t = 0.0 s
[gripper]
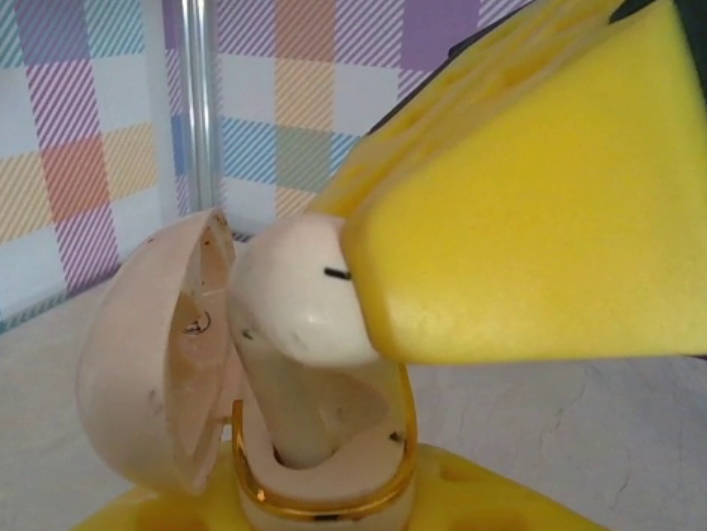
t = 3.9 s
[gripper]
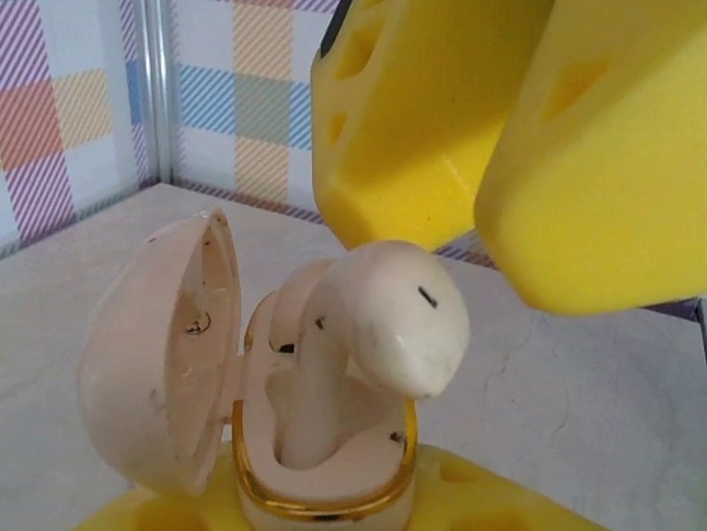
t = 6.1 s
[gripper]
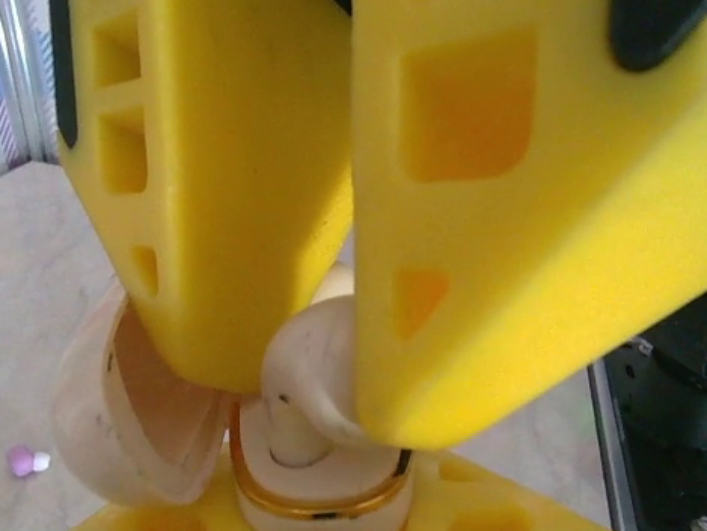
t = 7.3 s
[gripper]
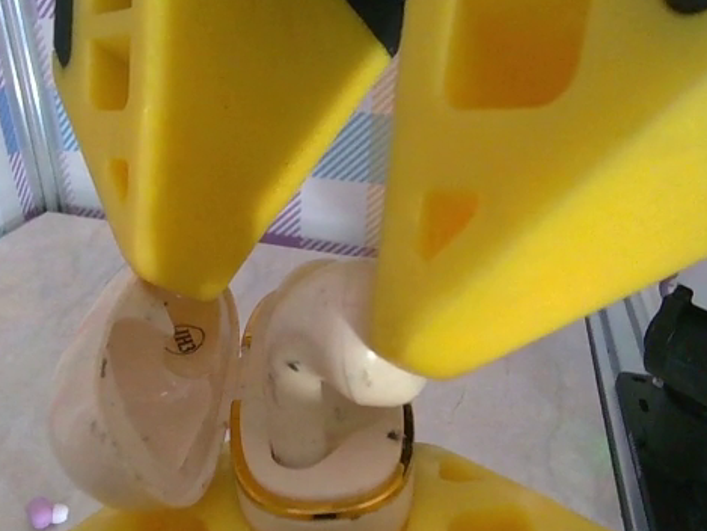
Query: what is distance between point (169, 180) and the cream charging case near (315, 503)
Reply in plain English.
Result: The direct distance between point (169, 180) and the cream charging case near (315, 503) works out to 4.2 cm.
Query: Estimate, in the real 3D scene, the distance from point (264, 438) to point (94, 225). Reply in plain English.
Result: The distance of point (264, 438) from point (94, 225) is about 79.2 cm.
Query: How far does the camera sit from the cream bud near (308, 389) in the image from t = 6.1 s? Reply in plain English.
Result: The distance between the lens and the cream bud near (308, 389) in the image from t = 6.1 s is 5.7 cm.
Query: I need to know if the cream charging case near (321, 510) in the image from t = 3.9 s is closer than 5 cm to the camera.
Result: no
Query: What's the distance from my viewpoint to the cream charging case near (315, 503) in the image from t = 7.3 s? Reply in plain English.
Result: Along the camera's viewing axis, the cream charging case near (315, 503) in the image from t = 7.3 s is 6.1 cm out.
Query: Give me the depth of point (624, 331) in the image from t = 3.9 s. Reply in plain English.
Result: The distance from the camera to point (624, 331) in the image from t = 3.9 s is 61.2 cm.
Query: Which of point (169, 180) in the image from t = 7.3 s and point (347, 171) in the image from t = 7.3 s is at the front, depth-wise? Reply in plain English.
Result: Looking at point (169, 180) in the image from t = 7.3 s and point (347, 171) in the image from t = 7.3 s, what sits nearer the lens is point (169, 180) in the image from t = 7.3 s.
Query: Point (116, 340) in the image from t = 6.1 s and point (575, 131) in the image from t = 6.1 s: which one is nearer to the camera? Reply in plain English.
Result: Of point (116, 340) in the image from t = 6.1 s and point (575, 131) in the image from t = 6.1 s, nearest the camera position is point (575, 131) in the image from t = 6.1 s.
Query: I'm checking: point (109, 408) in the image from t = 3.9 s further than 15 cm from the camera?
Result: no
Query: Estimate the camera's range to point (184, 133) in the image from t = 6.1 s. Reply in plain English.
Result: The distance from the camera to point (184, 133) in the image from t = 6.1 s comes out to 6.4 cm.
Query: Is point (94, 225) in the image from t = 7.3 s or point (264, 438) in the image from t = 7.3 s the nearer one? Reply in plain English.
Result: Between point (94, 225) in the image from t = 7.3 s and point (264, 438) in the image from t = 7.3 s, the one more in the foreground is point (264, 438) in the image from t = 7.3 s.
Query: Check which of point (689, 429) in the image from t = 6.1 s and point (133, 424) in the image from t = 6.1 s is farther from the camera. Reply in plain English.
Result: Of point (689, 429) in the image from t = 6.1 s and point (133, 424) in the image from t = 6.1 s, the one sitting further away is point (689, 429) in the image from t = 6.1 s.
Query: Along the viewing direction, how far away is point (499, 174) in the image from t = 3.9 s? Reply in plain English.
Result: The depth of point (499, 174) in the image from t = 3.9 s is 5.1 cm.
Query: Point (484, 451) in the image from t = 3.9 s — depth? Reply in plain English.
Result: Looking through the camera, point (484, 451) in the image from t = 3.9 s is about 45.0 cm away.
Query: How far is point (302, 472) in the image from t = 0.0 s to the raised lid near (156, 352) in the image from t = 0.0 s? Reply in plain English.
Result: The distance separating point (302, 472) in the image from t = 0.0 s and the raised lid near (156, 352) in the image from t = 0.0 s is roughly 2.1 cm.
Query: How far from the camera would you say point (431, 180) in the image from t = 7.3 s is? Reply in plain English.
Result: The photo places point (431, 180) in the image from t = 7.3 s at a depth of 4.9 cm.
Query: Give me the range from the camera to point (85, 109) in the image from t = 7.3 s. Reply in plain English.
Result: Point (85, 109) in the image from t = 7.3 s appears at a camera distance of 8.0 cm.
